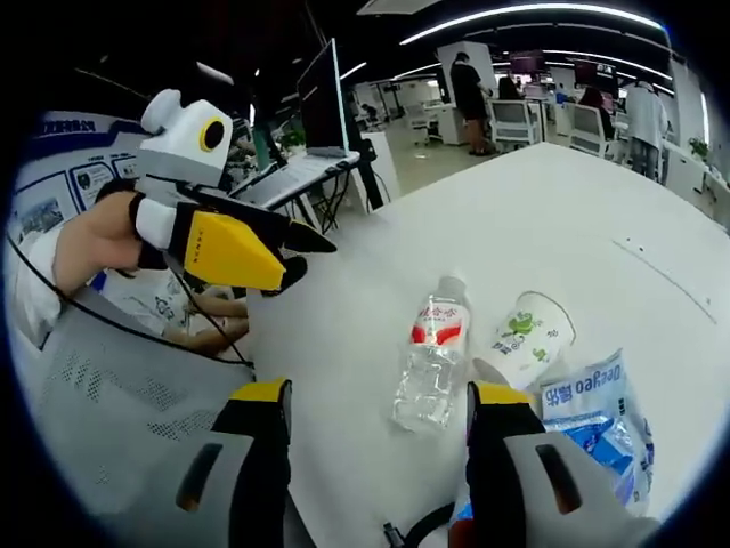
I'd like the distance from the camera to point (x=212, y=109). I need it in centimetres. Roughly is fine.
~11 cm
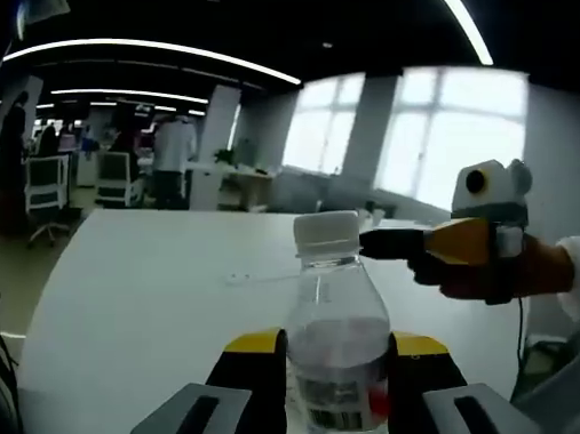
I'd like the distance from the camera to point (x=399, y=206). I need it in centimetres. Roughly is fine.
~274 cm
